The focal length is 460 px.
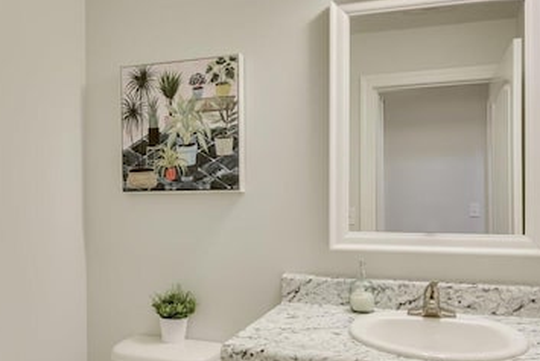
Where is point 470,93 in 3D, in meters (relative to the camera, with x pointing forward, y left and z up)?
(1.51, -0.66, 0.28)

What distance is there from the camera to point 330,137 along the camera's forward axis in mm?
1613

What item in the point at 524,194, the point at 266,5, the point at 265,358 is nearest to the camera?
the point at 265,358

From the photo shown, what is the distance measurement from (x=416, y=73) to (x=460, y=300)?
2.51 feet

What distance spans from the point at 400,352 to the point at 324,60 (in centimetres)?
103

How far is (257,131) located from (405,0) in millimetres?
679

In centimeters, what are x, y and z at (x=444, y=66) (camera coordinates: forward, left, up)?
(154, -58, 38)

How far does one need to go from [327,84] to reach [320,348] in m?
0.92

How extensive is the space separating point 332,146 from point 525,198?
0.64m

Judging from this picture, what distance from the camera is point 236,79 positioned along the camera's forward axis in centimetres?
173

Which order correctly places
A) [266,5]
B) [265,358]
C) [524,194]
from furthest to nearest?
[266,5]
[524,194]
[265,358]

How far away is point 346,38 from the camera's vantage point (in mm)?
1619

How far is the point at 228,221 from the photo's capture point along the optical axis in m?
1.77

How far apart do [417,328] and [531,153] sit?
66 cm

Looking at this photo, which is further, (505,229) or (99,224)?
(99,224)

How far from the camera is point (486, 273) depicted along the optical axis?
1494 mm

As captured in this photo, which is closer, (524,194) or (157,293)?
(524,194)

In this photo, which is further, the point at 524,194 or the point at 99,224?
the point at 99,224

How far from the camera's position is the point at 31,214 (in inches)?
65.7

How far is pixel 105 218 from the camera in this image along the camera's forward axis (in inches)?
75.5

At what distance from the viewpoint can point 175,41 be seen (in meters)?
1.85

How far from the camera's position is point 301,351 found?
3.76 ft

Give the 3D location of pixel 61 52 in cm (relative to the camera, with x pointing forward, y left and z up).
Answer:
(183, 83, 51)
